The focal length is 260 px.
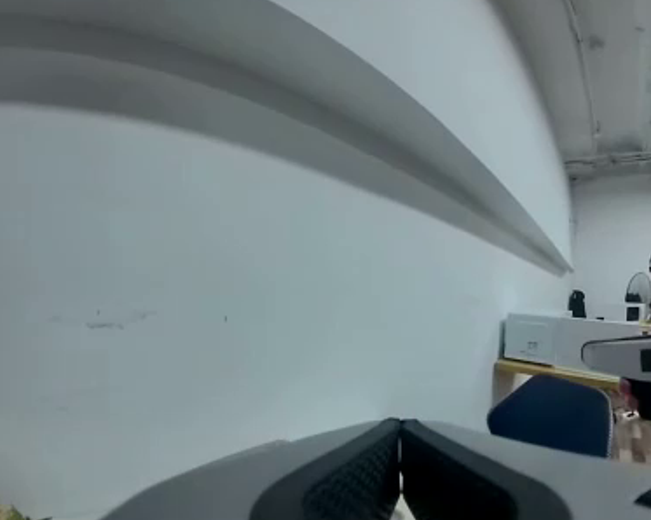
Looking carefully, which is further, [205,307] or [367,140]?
[367,140]

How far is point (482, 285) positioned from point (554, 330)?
438 mm

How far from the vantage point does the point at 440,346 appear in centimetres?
76.5

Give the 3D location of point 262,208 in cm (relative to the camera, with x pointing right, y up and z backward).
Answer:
(-10.9, 8.9, -46.5)

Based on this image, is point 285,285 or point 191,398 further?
point 285,285

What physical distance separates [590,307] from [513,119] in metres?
3.636

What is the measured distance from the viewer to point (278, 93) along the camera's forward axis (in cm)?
48.5

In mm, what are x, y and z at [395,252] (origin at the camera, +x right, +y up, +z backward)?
(176, 22, -655)

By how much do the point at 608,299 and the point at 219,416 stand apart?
477.9cm

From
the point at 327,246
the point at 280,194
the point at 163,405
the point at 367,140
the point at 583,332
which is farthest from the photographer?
the point at 583,332

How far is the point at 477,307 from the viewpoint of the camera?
0.945 meters

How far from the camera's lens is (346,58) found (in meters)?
0.398

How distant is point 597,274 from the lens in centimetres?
264.3

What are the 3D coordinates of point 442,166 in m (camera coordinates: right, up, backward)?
(0.346, 0.298, -0.744)

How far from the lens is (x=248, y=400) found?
0.416m

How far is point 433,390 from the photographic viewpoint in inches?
28.77

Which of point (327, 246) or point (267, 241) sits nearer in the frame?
point (267, 241)

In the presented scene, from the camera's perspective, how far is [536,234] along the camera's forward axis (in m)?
1.342

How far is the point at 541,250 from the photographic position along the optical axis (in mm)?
1791

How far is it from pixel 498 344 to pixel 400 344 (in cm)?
83.0

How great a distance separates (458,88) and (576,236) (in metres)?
4.241

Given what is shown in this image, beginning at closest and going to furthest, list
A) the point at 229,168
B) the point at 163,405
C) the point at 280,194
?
1. the point at 163,405
2. the point at 229,168
3. the point at 280,194

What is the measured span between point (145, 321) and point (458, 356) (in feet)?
3.017
